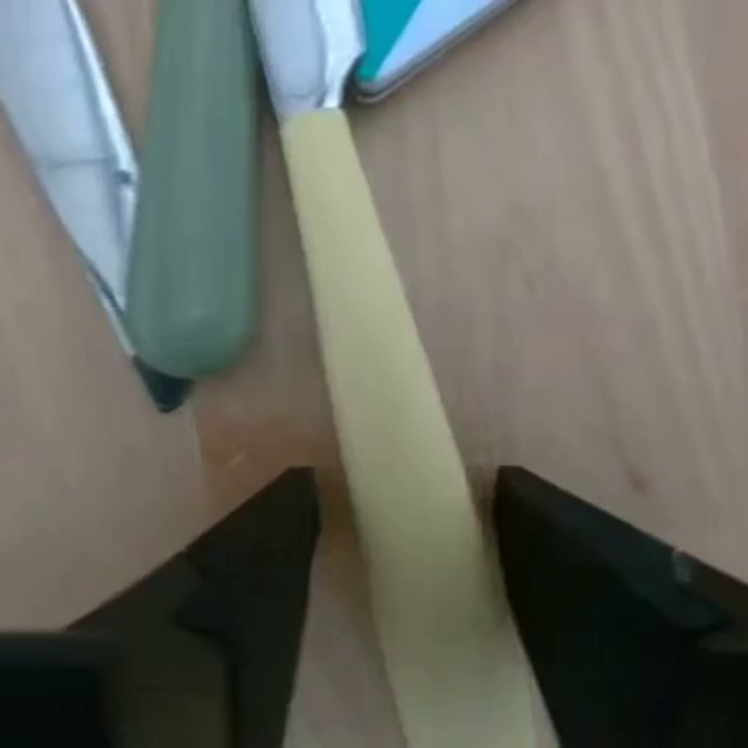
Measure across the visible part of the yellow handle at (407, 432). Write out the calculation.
True span ≈ 1.3 cm
Opposite edges: (340, 451), (447, 422)
Apparent span = √((447 − 340)² + (451 − 422)²) = 111 px
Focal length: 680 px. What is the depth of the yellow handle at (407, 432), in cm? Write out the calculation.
Depth = focal length × true span / apparent span = 680 × 1.3 / 111 = 8.0 cm
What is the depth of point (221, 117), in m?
0.081
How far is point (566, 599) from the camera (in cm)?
7.9
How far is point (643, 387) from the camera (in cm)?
8.6
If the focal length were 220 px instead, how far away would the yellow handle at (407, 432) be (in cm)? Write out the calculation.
Depth = focal length × true span / apparent span = 220 × 1.3 / 111 = 2.6 cm
